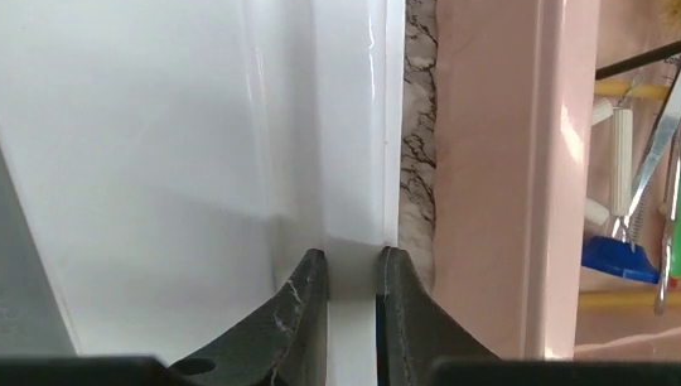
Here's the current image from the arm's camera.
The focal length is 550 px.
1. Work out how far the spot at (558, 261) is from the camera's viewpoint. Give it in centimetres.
I'd say 14 centimetres.
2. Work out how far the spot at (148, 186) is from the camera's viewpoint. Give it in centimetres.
I'd say 16 centimetres.
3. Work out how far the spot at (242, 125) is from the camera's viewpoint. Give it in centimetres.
I'd say 16 centimetres.
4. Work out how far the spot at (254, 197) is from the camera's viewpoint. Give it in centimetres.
I'd say 17 centimetres.
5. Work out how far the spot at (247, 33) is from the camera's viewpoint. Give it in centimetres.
I'd say 15 centimetres.
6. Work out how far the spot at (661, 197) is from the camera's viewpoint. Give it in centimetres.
I'd say 28 centimetres.
